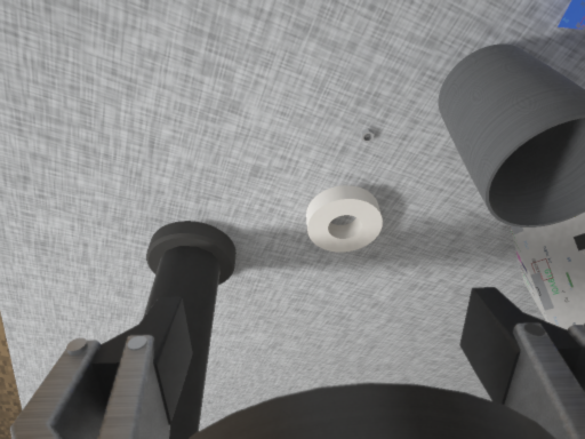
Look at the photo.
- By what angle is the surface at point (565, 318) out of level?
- roughly 30°
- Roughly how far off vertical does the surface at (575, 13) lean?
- roughly 0°
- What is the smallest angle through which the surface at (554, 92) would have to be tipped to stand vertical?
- roughly 2°
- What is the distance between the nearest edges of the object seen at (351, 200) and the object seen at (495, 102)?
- roughly 8.7 cm
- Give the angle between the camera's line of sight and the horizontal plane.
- roughly 46°
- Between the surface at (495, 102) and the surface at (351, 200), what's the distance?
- roughly 14.3 cm
